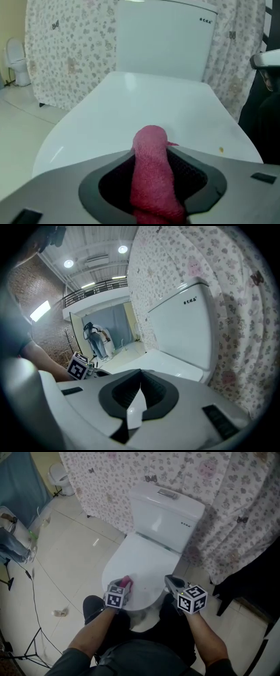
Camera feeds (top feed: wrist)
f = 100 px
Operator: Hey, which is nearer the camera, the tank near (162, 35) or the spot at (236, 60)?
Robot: the tank near (162, 35)
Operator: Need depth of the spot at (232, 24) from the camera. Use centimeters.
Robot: Its depth is about 29.8 centimeters.
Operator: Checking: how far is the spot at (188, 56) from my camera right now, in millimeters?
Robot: I'd say 288 millimeters.
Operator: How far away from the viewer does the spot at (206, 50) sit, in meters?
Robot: Looks like 0.267 meters.
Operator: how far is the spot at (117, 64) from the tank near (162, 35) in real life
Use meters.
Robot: I get 0.192 meters.
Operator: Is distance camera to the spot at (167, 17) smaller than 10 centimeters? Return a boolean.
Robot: False
